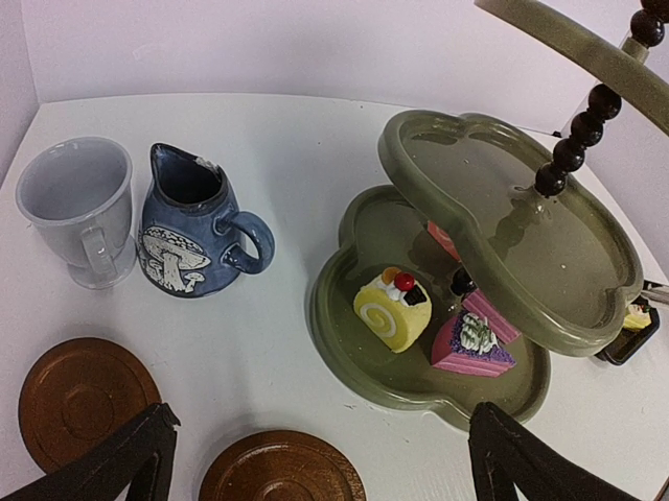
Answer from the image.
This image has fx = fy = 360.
Measured from the camera, the closer of the surface at (275,454) and the pale cup at (76,204) is the surface at (275,454).
The depth at the pink slice at (473,346) is 26.5 centimetres.
In this image, the depth of the yellow roll cake at (392,305) is roughly 25.9 centimetres.
Of the two, the small dark-blue pot at (193,223) and the surface at (572,14), the farther is the surface at (572,14).
The surface at (417,295) has a depth from the camera of 26.5 centimetres.
Between the surface at (341,57) and the surface at (271,391), the one that comes first in depth is the surface at (271,391).
The straight-line distance between the yellow roll cake at (392,305) and the surface at (275,454) is 13.5 centimetres.
